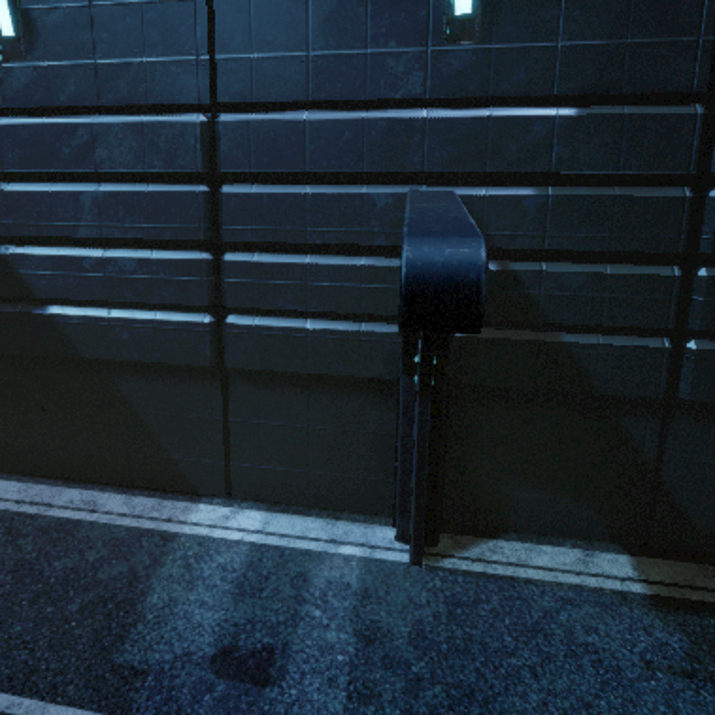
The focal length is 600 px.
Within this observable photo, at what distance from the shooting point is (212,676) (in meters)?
6.94

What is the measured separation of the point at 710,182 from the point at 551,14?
2740 mm

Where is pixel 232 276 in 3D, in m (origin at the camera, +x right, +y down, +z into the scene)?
(-1.77, -1.17, 8.21)

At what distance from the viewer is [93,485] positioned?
9.96 metres

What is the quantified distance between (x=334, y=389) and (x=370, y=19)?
16.5 feet

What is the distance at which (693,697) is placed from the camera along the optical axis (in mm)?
7276

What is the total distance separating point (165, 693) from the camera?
6.71 metres

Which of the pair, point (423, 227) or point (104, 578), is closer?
point (423, 227)

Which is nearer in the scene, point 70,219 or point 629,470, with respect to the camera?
point 70,219

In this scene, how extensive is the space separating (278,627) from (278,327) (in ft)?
12.0

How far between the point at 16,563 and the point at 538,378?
7.45 metres

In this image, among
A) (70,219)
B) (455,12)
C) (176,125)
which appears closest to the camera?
(455,12)

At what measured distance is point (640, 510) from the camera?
361 inches

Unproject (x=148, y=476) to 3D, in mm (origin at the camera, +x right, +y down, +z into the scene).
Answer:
(-3440, 1860, 9809)

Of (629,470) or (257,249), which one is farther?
(629,470)

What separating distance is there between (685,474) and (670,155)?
424 cm

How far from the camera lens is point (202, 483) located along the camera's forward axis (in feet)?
32.0

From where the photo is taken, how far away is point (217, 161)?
7.70m

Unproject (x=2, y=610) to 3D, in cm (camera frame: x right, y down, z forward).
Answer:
(-441, 306, 749)

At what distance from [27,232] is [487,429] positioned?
723 centimetres

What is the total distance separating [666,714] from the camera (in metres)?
7.06

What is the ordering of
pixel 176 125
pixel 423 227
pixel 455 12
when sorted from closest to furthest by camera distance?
pixel 423 227 → pixel 455 12 → pixel 176 125

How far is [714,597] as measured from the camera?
28.4 feet
